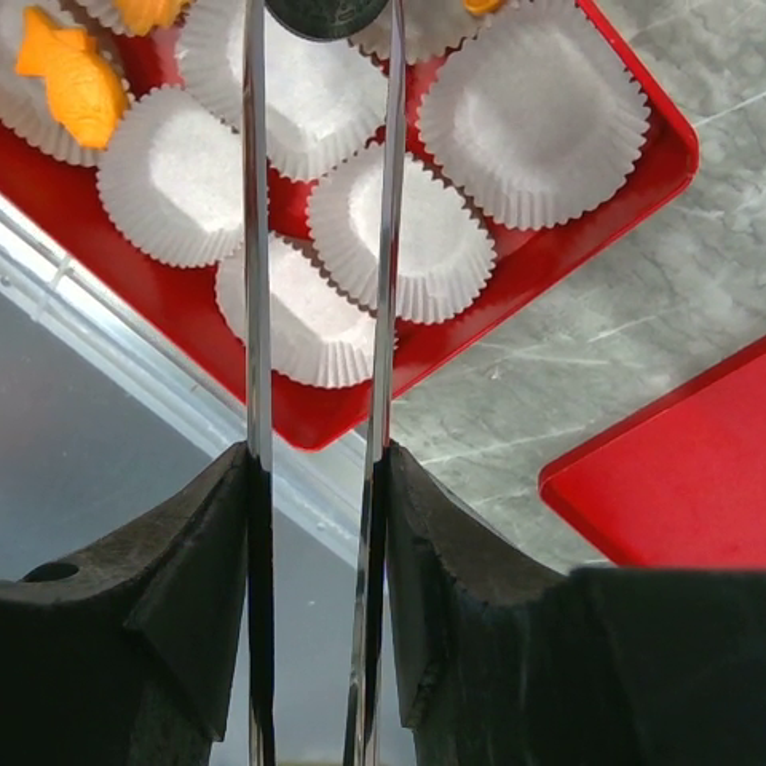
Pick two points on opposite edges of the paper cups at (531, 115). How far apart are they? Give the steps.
Actual size ~ 7.8 cm
Opposite edges: (471, 42), (602, 201)
Size in pixels = sqrt((602 - 471)**2 + (201 - 42)**2) = 206 px
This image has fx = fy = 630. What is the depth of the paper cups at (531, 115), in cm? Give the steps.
Depth = focal length * actual size / size in pixels = 630 * 7.8 / 206 = 23.9 cm
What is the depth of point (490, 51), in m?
0.234
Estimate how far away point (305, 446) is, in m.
0.291
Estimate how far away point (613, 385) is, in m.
0.307
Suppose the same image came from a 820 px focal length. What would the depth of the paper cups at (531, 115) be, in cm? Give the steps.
Depth = focal length * actual size / size in pixels = 820 * 7.8 / 206 = 31.0 cm
